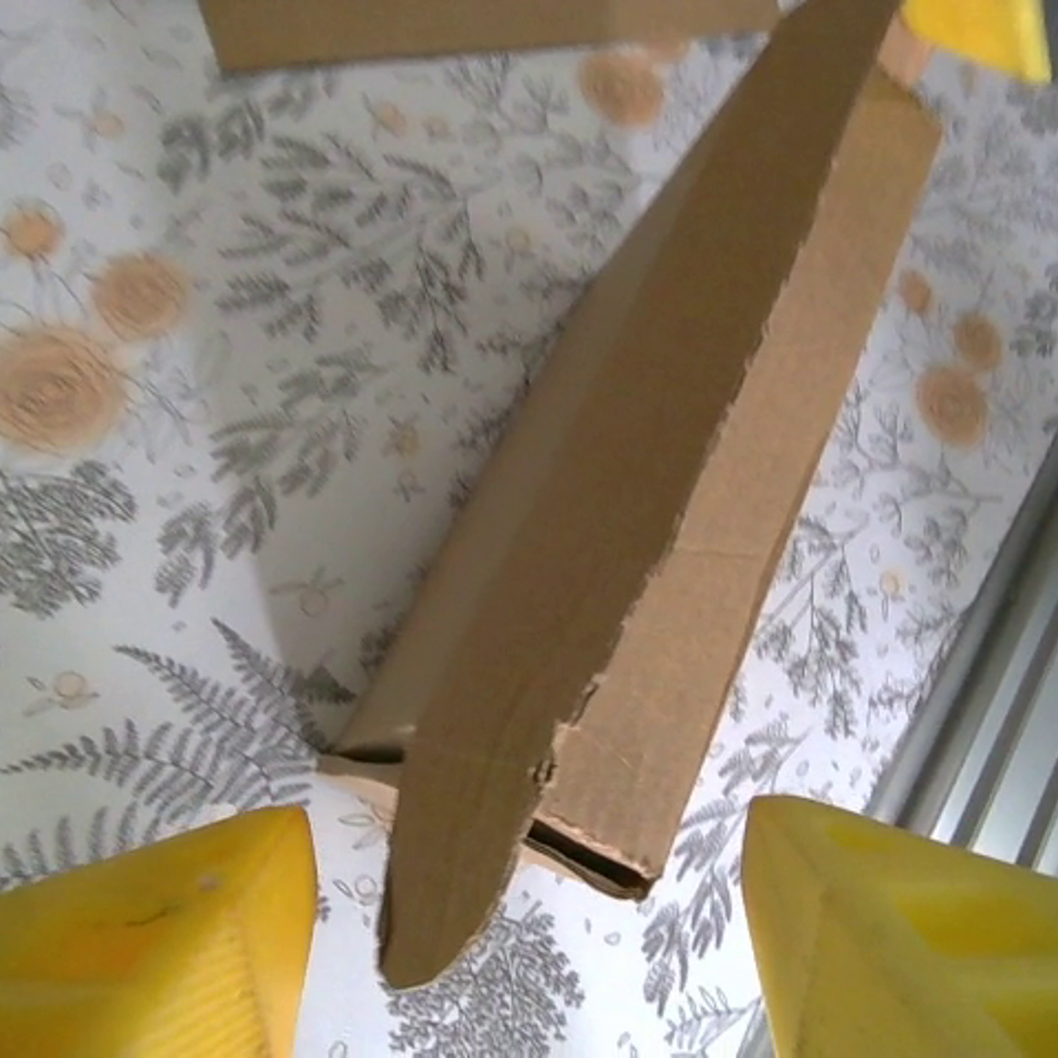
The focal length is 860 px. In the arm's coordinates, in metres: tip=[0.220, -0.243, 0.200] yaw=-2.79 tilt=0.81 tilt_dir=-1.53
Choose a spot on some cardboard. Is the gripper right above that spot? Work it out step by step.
Cardboard: pixel (538, 710)
Where the gripper would land: (496, 840)
Offset right in the picture: about 0.007 m
Offset up in the picture: about 0.017 m
Picture right, in the arm's axes = (cos(yaw), sin(yaw)) = (cos(-2.79), sin(-2.79)) = (-0.939, -0.344)
Picture up, in the arm's axes = (-sin(yaw), cos(yaw)) = (0.344, -0.939)
Move = offset right * picture right + offset up * picture up = 0.007 * (-0.939, -0.344) + 0.017 * (0.344, -0.939) = (-0.001, -0.018) m
Target = tip + move = (0.220, -0.243) + (-0.001, -0.018) = (0.219, -0.261) m
Length of the move = sqrt((-0.001)^2 + (-0.018)^2) = 0.018 m
Lined up (within 0.02 m)? 0.018 < 0.02, so yes
